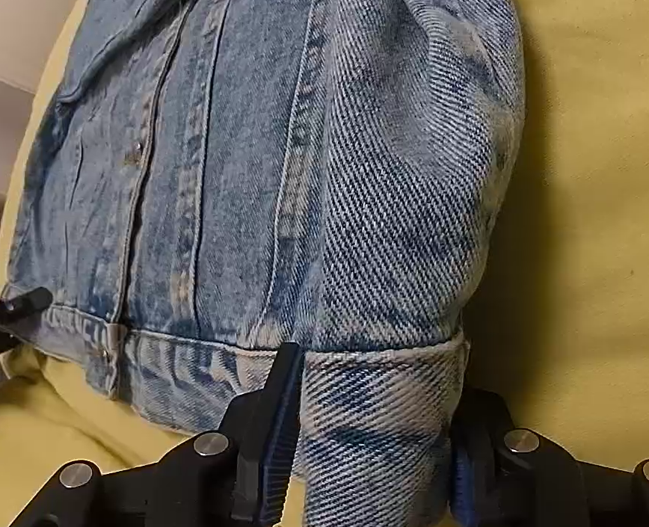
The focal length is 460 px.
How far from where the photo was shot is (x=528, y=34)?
10.2cm

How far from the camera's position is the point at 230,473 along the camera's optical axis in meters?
0.077

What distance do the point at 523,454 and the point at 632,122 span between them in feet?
0.246

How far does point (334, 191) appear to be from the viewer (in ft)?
0.290

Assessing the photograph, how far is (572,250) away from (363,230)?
4.8 cm

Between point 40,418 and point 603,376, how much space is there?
41.5 cm

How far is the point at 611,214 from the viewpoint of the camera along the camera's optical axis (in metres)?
0.085

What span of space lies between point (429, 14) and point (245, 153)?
91 millimetres

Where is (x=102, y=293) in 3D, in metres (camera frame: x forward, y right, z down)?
(0.232, -0.122, 0.018)

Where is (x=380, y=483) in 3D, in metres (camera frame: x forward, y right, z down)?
(0.077, 0.009, 0.040)

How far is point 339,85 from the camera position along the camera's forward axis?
0.317ft

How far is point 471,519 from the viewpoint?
2.56 inches

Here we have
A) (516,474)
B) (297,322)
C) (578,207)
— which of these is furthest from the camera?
(297,322)

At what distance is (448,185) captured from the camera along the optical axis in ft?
0.259

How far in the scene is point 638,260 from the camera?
0.264 feet

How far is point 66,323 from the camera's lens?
298mm

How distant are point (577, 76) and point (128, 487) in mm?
131

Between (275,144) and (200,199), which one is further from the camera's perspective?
(200,199)

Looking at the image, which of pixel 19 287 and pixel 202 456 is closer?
pixel 202 456

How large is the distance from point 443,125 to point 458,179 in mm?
12

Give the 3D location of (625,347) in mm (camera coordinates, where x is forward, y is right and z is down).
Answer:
(80, 62, 19)

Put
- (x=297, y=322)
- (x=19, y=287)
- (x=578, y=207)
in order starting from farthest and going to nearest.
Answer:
(x=19, y=287)
(x=297, y=322)
(x=578, y=207)
